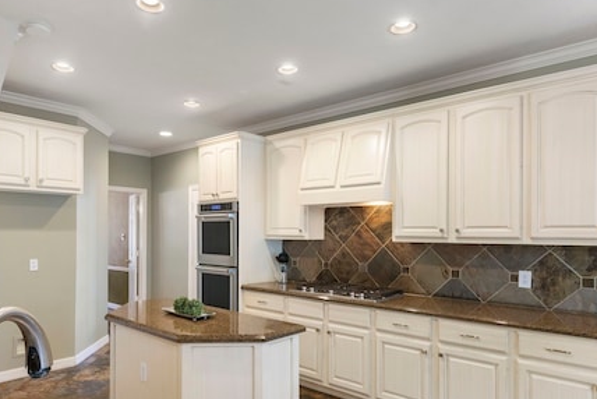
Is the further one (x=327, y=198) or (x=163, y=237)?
(x=163, y=237)

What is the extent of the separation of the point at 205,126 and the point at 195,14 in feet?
8.30

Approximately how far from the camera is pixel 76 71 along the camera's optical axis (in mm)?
3260

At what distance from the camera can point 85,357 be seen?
14.1 feet

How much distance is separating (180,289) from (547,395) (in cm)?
439

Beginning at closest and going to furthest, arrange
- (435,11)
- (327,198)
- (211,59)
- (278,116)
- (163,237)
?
(435,11) → (211,59) → (327,198) → (278,116) → (163,237)

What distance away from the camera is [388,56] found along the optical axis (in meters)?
3.12

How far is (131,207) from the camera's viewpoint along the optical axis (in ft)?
21.8

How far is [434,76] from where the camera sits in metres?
3.50

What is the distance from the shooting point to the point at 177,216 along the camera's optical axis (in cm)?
573

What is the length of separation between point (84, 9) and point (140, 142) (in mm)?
3429

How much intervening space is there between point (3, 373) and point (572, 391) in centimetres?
444

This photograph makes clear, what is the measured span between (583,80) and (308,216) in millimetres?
2374

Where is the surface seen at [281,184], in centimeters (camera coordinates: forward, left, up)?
(434, 19, 14)

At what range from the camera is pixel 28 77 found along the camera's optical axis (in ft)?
11.0

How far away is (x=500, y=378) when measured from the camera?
8.81 ft

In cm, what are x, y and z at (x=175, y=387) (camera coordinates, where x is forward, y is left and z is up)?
(217, 66, -101)

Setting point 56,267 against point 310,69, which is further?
point 56,267

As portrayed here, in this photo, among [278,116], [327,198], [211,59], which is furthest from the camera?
[278,116]

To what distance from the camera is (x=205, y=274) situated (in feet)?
14.7

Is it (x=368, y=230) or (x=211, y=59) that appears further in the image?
(x=368, y=230)

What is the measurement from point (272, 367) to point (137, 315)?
93cm

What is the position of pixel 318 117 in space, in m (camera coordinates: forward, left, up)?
(4.44, -0.20, 0.82)
